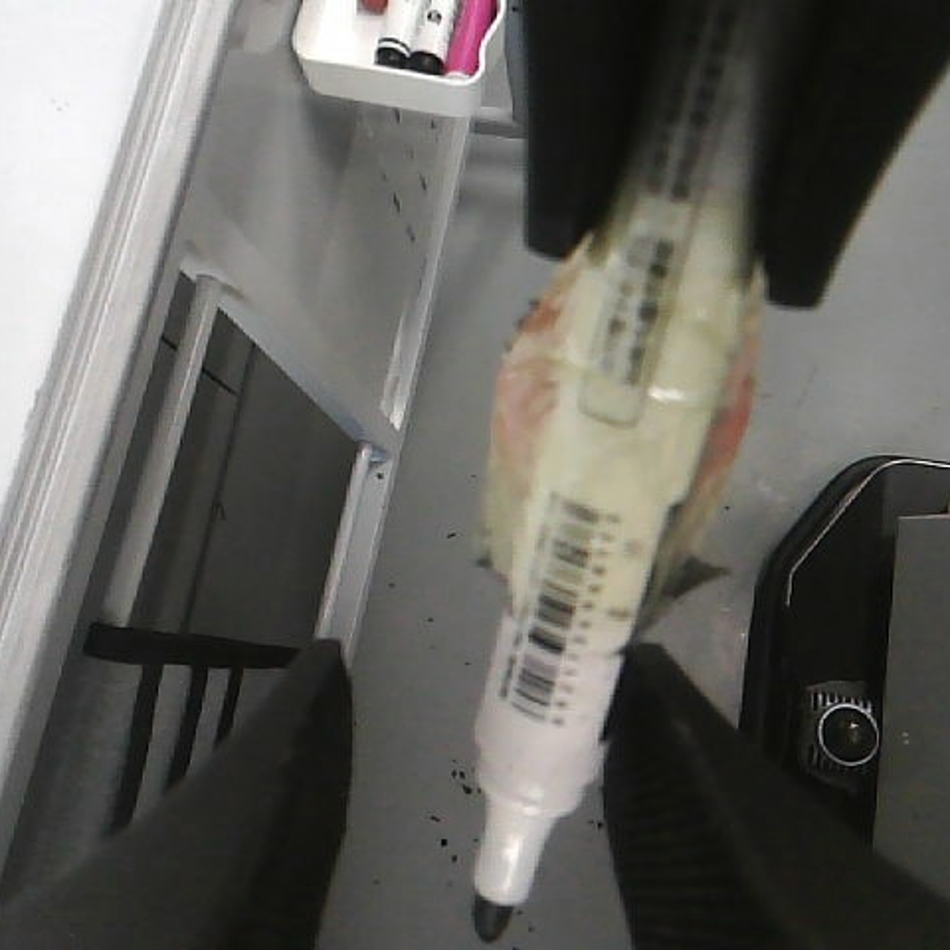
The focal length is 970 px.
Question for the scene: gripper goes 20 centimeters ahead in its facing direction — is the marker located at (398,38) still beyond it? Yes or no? Yes
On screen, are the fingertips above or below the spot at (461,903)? Above
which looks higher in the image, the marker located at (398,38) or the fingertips The marker located at (398,38)
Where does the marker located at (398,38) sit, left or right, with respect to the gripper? Left
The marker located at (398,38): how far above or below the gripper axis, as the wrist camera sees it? 8.4 centimeters up
